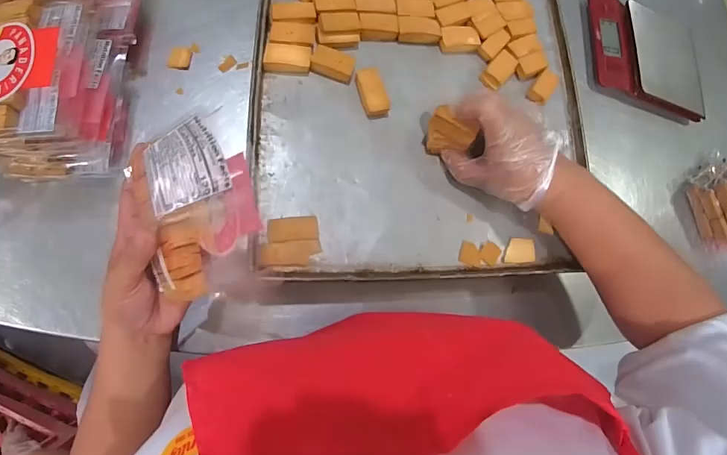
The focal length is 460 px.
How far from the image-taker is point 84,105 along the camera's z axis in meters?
0.290

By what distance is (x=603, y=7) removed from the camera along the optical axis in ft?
1.613

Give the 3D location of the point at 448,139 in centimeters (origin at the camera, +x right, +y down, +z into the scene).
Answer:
(7.0, -7.3, 37.1)

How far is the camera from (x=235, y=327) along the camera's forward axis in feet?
1.257

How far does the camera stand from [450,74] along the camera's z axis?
419mm

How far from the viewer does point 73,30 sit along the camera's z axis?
26.3 cm

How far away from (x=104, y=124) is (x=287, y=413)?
11.13 inches

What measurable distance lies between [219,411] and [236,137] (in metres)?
0.269

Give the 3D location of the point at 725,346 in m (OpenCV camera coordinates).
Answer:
(0.271, 0.095, 0.257)

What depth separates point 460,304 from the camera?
1.425 ft

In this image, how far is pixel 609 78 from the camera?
1.576 feet

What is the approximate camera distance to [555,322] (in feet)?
1.466

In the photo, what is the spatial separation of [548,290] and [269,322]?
0.283 metres

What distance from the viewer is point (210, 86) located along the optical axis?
0.411 metres

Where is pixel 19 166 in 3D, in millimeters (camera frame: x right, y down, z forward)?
(-299, -47, 312)

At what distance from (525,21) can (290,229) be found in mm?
317
